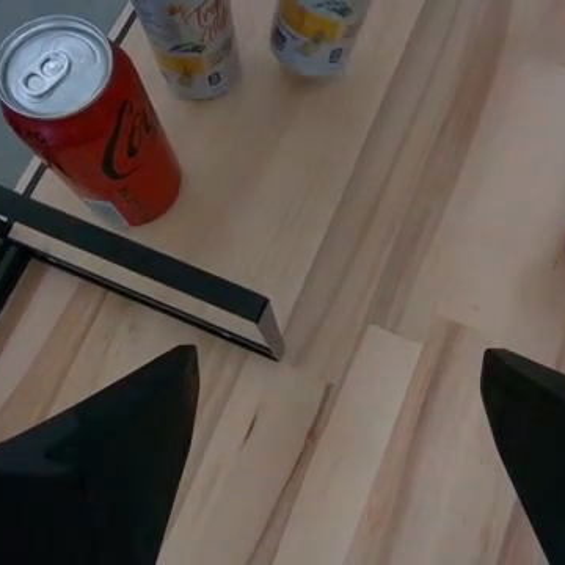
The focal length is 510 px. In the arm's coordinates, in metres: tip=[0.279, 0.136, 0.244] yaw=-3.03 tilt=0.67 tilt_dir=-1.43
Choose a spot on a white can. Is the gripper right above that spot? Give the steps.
White can: at (316, 24)
Where the gripper would land: (332, 430)
Error right in the picture ≈ -0.008 m
Error up in the picture ≈ 0.224 m
Picture right, in the arm's axes = (cos(yaw), sin(yaw)) = (cos(-3.03), sin(-3.03)) = (-0.994, -0.111)
Picture up, in the arm's axes = (-sin(yaw), cos(yaw)) = (0.111, -0.994)
Move = error right × picture right + error up × picture up = -0.008 × (-0.994, -0.111) + 0.224 × (0.111, -0.994) = (0.033, -0.222) m
Goal = tip + move = (0.279, 0.136) + (0.033, -0.222) = (0.312, -0.086) m
Distance to move = √(0.033² + (-0.222)²) = 0.224 m
Lined up (within 0.02 m)? 0.224 ≥ 0.02, so no
